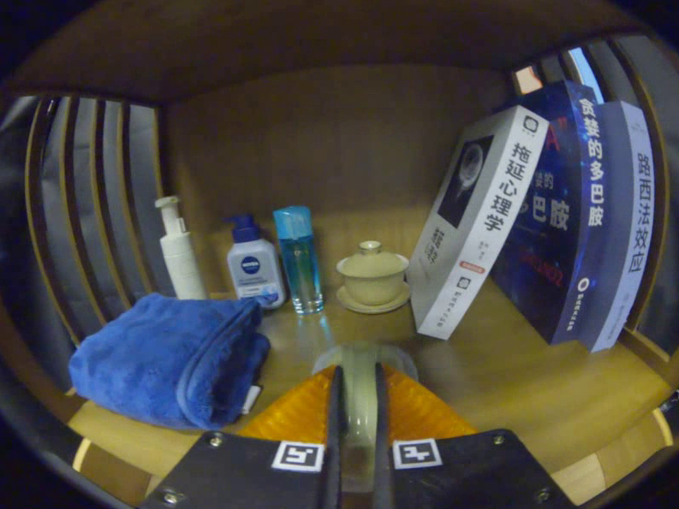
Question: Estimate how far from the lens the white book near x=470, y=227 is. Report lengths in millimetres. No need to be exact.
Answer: 210mm

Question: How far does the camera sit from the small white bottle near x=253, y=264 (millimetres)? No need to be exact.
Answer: 323mm

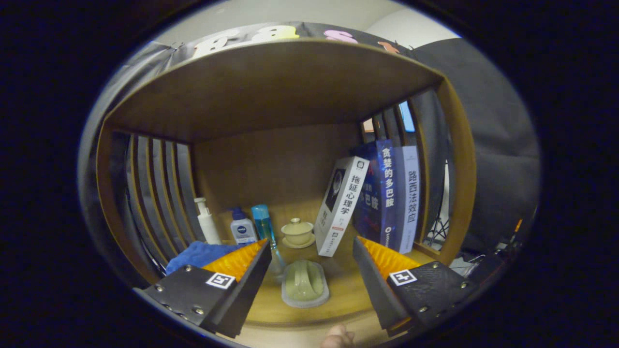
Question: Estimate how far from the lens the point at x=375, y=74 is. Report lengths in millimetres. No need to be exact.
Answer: 167mm

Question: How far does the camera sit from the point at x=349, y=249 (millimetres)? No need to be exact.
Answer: 346mm

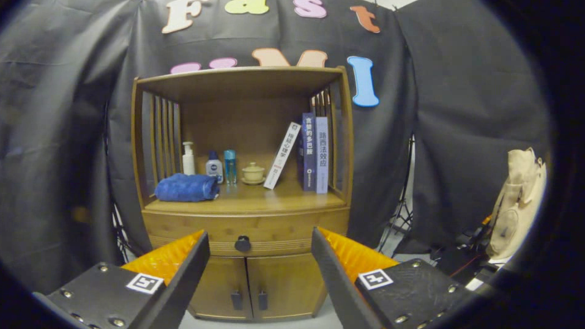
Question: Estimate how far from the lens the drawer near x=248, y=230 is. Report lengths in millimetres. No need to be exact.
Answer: 454mm

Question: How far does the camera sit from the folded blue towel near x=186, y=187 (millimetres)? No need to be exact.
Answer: 486mm

